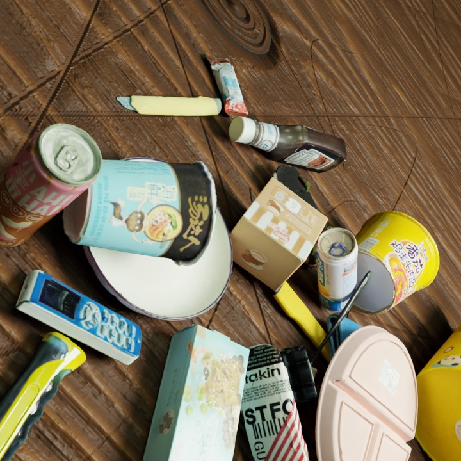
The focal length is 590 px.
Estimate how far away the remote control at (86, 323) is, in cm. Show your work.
Opposite edges: (22, 286), (140, 349)
True size across the line of sight ≈ 12.9 cm
Size in pixels = √((140 - 22)² + (349 - 286)²) = 134 px
Depth = focal length × true size / size in pixels = 590 × 12.9 / 134 = 56.8 cm
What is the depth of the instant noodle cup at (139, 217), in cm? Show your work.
Opposite edges: (63, 211), (216, 211)
True size across the line of sight ≈ 14.8 cm
Size in pixels = 216 - 63 = 153 px
Depth = focal length × true size / size in pixels = 590 × 14.8 / 153 = 57.1 cm
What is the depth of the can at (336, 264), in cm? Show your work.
Opposite edges: (336, 227), (336, 312)
True size across the line of sight ≈ 11.5 cm
Size in pixels = 312 - 227 = 85 px
Depth = focal length × true size / size in pixels = 590 × 11.5 / 85 = 79.8 cm
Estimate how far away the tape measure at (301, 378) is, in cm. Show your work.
Opposite edges: (292, 347), (309, 401)
True size across the line of sight ≈ 6.9 cm
Size in pixels = √((309 - 292)² + (401 - 347)²) = 57 px
Depth = focal length × true size / size in pixels = 590 × 6.9 / 57 = 71.4 cm
